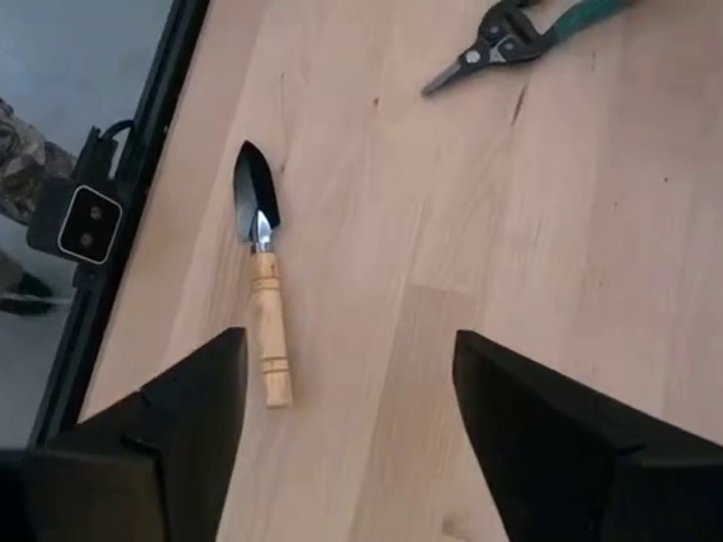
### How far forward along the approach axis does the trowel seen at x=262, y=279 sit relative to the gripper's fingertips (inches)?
It's 7 inches.

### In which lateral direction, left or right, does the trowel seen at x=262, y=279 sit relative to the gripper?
Left, as far as I can tell.

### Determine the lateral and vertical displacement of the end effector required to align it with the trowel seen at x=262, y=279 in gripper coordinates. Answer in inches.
It's 2 inches to the left and 2 inches down in the gripper's frame.

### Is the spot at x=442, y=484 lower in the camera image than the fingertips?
Yes.

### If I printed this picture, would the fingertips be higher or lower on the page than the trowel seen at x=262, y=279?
In the picture, the fingertips appear lower than the trowel seen at x=262, y=279.

